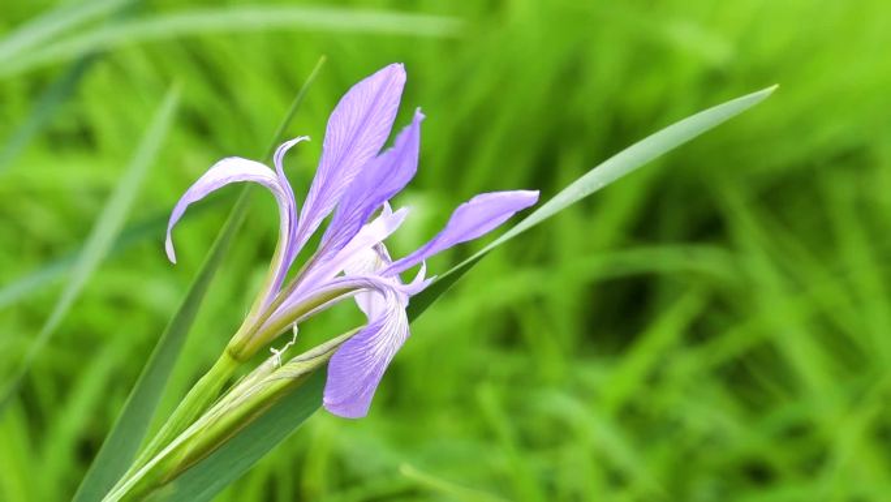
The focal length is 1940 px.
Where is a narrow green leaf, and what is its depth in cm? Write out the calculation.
Location: (235, 25)
Edges: (0, 68), (457, 21)
Span in pixels = sqrt((457 - 0)^2 + (68 - 21)^2) = 459 px
Real span ≈ 11.0 cm
Distance = focal length * real span / span in pixels = 1940 * 11.0 / 459 = 46.5 cm
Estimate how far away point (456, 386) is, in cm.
61.4
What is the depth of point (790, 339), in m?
0.644
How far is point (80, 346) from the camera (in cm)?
62.8
